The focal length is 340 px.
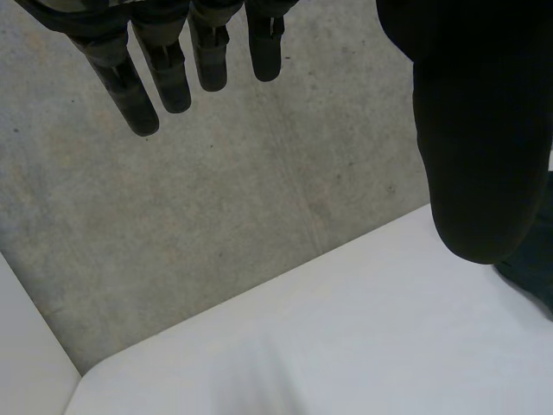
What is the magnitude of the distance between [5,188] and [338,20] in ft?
2.378

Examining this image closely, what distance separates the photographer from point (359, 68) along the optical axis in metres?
0.736

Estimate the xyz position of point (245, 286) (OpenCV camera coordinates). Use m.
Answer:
(-0.070, 0.170, 0.755)

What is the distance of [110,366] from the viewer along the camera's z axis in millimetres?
664

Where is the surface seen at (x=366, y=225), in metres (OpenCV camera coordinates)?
(0.212, 0.035, 0.805)

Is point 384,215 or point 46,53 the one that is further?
point 384,215

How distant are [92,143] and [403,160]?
666mm

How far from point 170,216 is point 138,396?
12.78 inches

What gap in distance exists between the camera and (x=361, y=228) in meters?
0.804

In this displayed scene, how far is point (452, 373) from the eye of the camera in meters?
0.369

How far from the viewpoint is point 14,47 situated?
1.898 ft

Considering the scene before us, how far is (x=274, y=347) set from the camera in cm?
54.7

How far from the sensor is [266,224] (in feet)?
2.443

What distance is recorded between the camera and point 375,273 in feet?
2.047

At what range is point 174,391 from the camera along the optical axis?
1.751 feet

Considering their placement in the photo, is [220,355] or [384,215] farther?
[384,215]

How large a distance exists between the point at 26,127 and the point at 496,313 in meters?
0.797

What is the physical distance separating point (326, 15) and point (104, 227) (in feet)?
2.043

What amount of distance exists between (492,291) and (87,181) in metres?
0.701

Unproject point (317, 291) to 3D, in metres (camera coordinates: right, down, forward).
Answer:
(0.077, 0.155, 0.646)
